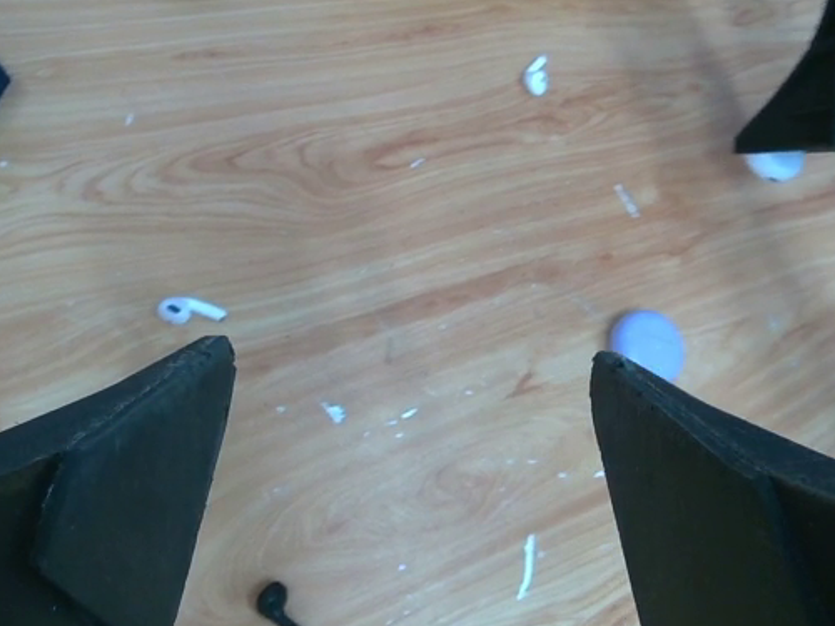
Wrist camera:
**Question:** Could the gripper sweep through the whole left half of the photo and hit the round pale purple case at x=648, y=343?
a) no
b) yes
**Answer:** a

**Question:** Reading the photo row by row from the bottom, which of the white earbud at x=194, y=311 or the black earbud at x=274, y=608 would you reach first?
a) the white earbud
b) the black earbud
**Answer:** b

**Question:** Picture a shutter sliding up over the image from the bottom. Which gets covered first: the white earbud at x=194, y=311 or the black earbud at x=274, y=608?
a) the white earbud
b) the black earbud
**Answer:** b

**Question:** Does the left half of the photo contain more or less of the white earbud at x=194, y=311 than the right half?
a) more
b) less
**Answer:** a

